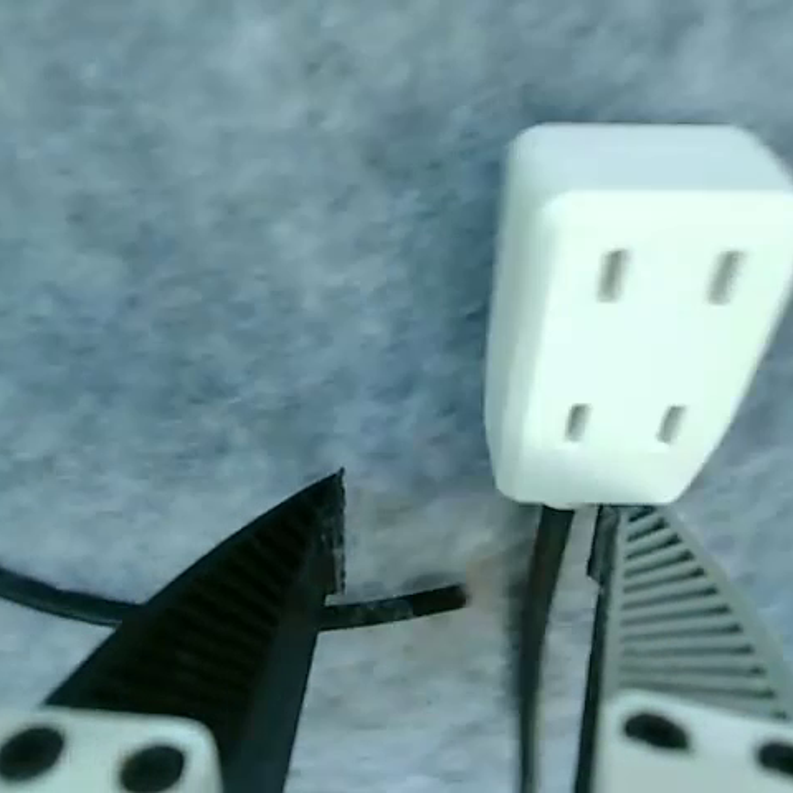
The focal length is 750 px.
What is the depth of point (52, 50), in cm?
8.4
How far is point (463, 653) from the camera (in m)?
0.148
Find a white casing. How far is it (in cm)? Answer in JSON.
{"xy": [656, 329], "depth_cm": 8.6}
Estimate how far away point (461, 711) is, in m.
0.160
